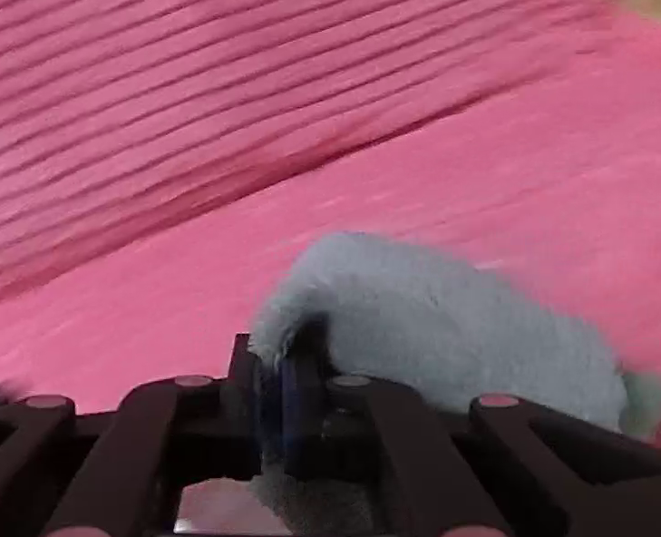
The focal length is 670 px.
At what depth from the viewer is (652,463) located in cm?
7.2

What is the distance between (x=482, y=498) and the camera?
0.226 ft

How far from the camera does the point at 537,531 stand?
6.9cm

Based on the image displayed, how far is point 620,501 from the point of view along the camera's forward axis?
0.064 metres

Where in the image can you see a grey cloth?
(437,322)

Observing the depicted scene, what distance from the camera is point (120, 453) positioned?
7.7 centimetres

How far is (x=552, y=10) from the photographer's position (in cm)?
50.9

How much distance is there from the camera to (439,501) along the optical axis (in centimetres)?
6.8

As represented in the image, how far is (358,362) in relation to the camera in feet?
0.407
